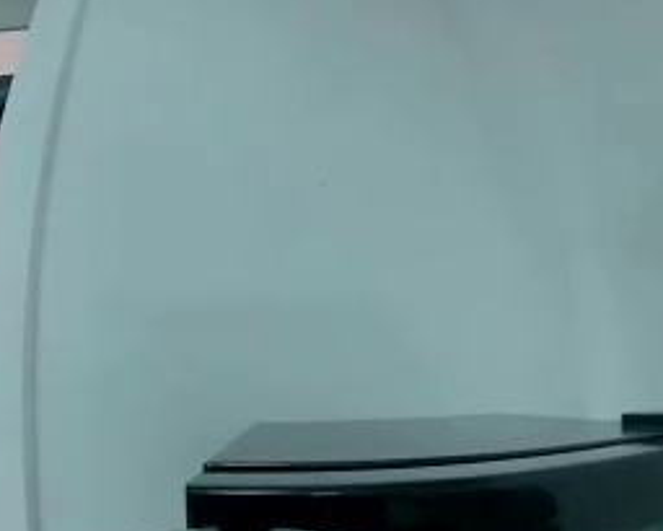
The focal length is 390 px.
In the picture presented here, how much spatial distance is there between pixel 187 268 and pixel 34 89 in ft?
1.560

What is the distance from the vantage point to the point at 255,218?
64.9cm

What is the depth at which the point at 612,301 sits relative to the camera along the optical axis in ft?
2.110

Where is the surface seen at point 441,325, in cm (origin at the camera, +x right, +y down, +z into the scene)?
(19.7, 10.1, 69.3)

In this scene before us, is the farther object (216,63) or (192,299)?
(216,63)

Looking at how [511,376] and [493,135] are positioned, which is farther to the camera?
[493,135]

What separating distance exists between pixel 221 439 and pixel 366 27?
936mm

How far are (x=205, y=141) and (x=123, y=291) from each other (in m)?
0.304

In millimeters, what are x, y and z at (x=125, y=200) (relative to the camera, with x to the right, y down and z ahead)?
(-330, -117, 592)

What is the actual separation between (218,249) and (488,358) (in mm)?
516

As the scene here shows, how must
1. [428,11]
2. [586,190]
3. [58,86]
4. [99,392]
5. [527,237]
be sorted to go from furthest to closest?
[428,11] → [527,237] → [586,190] → [58,86] → [99,392]

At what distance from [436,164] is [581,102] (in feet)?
1.042

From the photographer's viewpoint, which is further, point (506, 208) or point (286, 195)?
point (506, 208)

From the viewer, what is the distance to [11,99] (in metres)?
0.578

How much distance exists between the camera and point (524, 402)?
2.305 feet

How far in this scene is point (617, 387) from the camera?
1.977ft

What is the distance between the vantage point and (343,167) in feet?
2.418

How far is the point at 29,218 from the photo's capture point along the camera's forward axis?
521 millimetres

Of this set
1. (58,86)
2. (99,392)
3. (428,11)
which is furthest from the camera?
(428,11)

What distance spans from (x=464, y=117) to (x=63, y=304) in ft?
2.916

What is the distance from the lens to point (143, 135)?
640 millimetres

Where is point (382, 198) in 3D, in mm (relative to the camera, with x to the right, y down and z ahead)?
(93, -124, 740)

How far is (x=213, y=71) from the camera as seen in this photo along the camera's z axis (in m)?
0.729
